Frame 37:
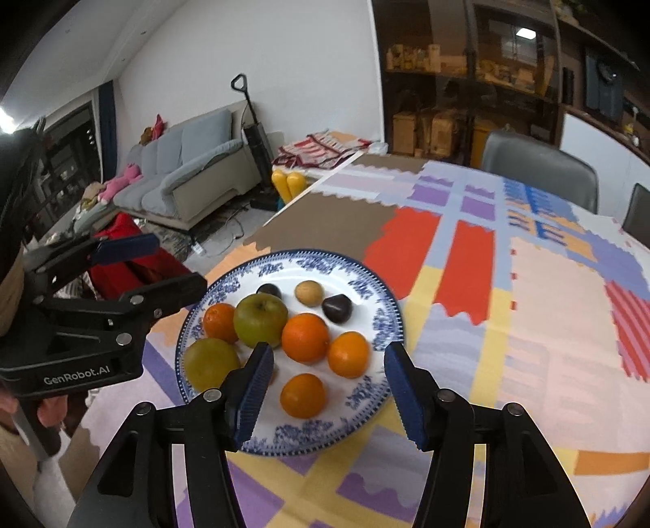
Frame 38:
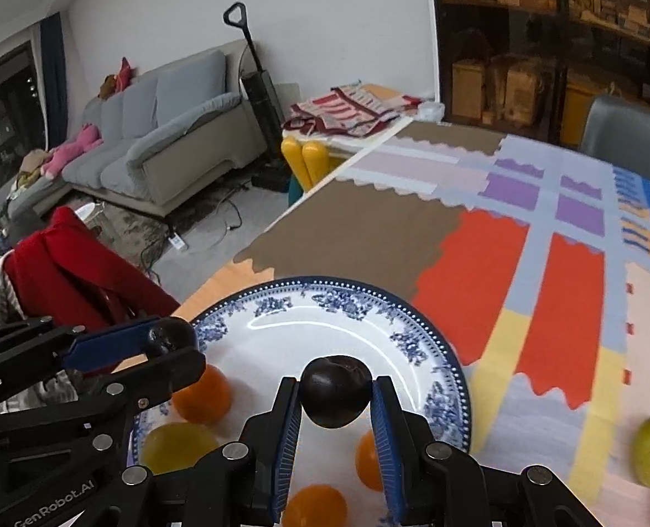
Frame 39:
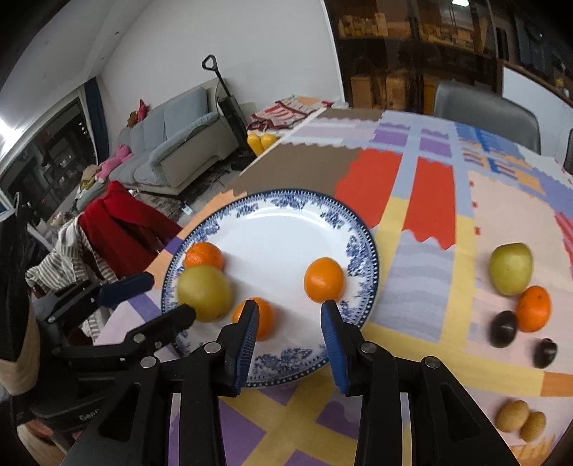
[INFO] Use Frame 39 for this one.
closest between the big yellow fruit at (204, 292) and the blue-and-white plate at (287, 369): The blue-and-white plate
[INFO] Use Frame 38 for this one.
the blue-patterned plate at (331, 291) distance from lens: 25.7 cm
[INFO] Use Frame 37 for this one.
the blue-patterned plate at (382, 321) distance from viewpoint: 21.8 cm
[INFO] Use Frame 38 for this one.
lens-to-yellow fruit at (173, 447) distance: 14.7 cm
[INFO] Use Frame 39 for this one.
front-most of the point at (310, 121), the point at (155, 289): The point at (155, 289)
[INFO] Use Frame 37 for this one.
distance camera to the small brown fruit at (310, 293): 24.2 cm
